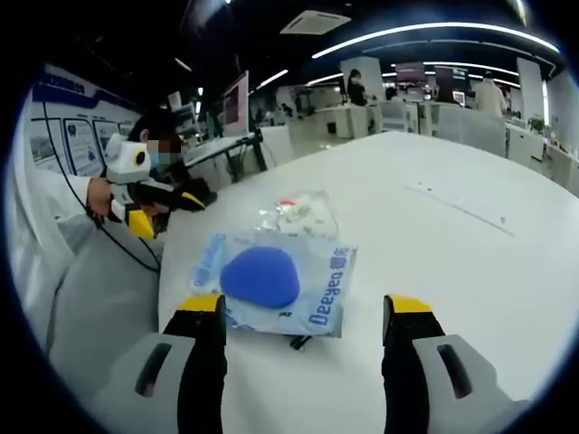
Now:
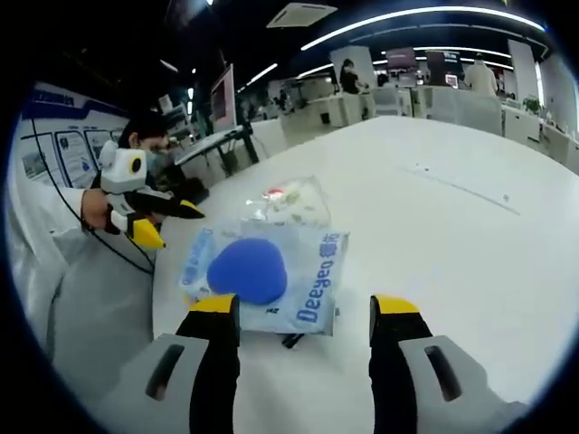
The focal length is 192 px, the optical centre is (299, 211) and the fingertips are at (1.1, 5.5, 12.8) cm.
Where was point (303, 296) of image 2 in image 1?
[315, 302]
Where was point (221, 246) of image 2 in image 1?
[234, 252]
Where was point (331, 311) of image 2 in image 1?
[340, 317]
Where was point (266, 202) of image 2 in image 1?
[277, 212]
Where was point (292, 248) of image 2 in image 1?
[304, 258]
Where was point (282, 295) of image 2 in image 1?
[295, 300]
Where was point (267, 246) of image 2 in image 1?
[280, 255]
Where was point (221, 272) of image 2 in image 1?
[234, 277]
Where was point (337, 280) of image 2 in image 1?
[346, 290]
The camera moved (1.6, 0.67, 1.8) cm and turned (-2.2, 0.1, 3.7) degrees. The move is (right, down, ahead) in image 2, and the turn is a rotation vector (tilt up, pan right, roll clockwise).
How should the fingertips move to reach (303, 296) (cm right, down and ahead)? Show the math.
Same point in image 1: (315, 302)
Lens distortion: too large to triangulate
Depth by eye: about 14.6 cm
Right of the camera: about 0.3 cm
Down from the camera: about 7.0 cm
From the fingertips = (right, down, depth) - fingertips = (0.3, 7.0, 14.6) - (1.1, 5.5, 12.8) = (-0.8, 1.5, 1.8) cm
Between the fingers? no
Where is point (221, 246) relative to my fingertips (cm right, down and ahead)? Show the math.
Same point in image 1: (234, 252)
Lens distortion: too large to triangulate
Depth by eye: about 23.7 cm
Right of the camera: about -10.4 cm
Down from the camera: about 4.7 cm
From the fingertips = (right, down, depth) - fingertips = (-10.4, 4.7, 23.7) - (1.1, 5.5, 12.8) = (-11.5, -0.8, 10.9) cm
Between the fingers? no
